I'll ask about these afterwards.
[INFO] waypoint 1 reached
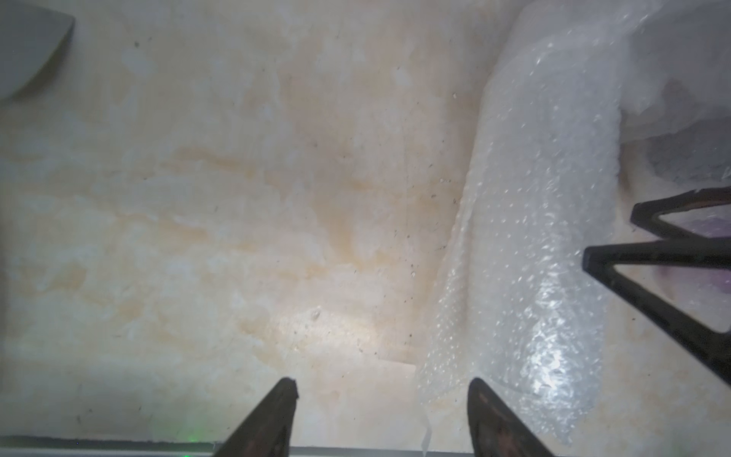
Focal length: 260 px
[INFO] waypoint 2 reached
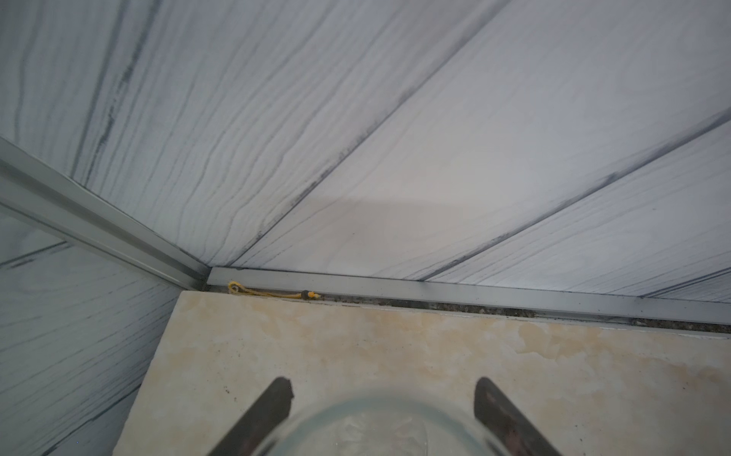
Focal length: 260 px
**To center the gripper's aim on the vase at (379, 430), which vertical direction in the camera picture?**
down

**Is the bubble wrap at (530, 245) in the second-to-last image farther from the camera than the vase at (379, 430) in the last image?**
no

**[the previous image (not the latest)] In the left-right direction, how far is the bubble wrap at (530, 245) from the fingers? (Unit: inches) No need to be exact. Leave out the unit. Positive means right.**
+4

